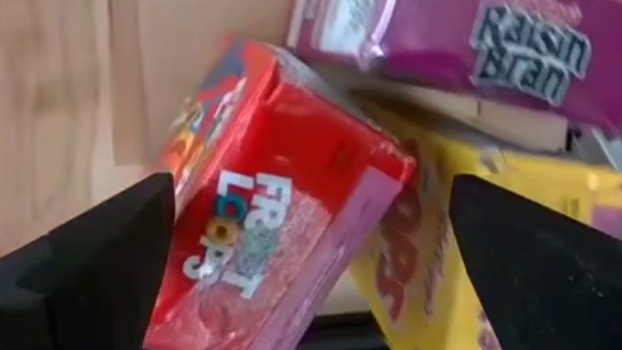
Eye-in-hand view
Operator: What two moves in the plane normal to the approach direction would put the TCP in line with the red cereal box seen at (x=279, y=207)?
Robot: Adjust 0.9 centimetres left and 0.5 centimetres down.
